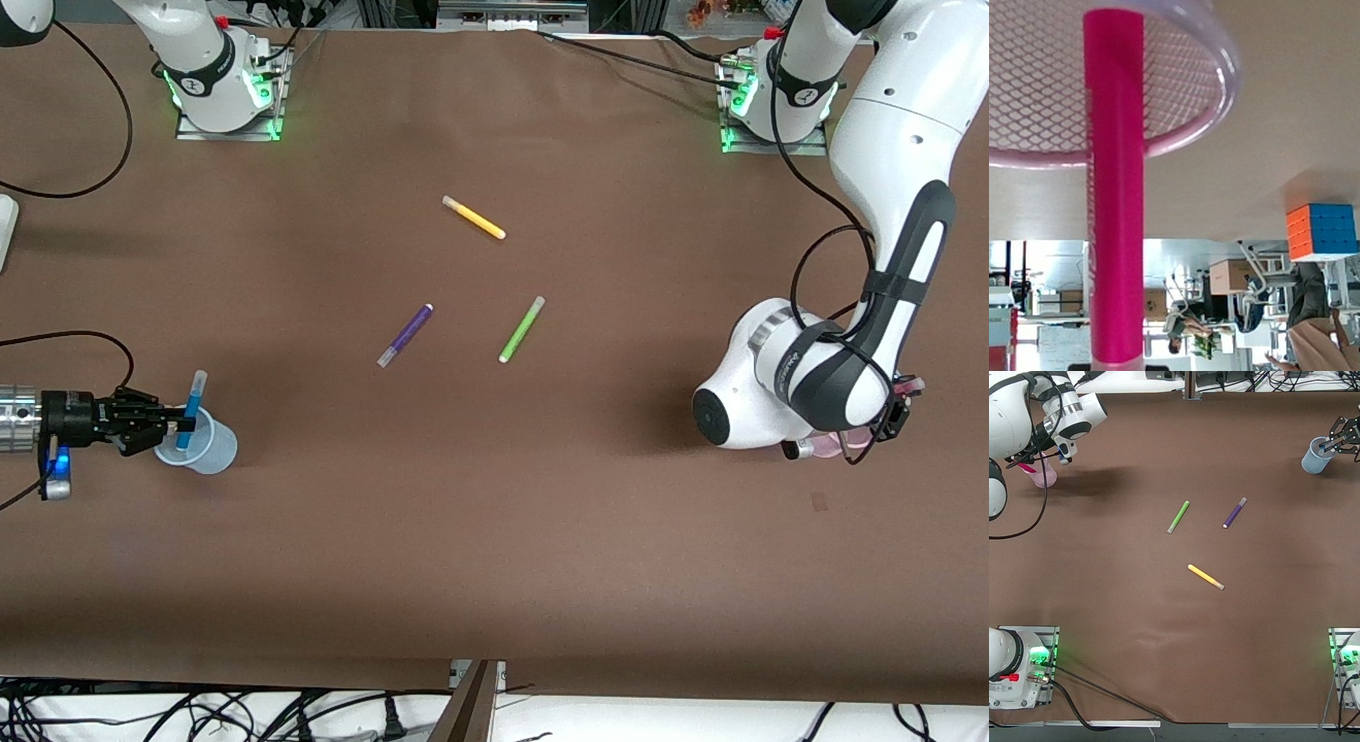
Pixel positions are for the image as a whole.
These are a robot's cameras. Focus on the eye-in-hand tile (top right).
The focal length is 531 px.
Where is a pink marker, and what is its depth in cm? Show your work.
Position in the image: (1115, 205)
Edges: (1088, 245), (1142, 244)
Size in the image = sqrt((1142 - 1088)^2 + (245 - 244)^2) = 54 px
True size ≈ 1.3 cm
Distance from the camera = focal length * true size / size in the image = 531 * 1.3 / 54 = 12.8 cm
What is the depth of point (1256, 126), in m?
0.38
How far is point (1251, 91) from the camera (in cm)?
32.1
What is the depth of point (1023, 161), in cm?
14.8
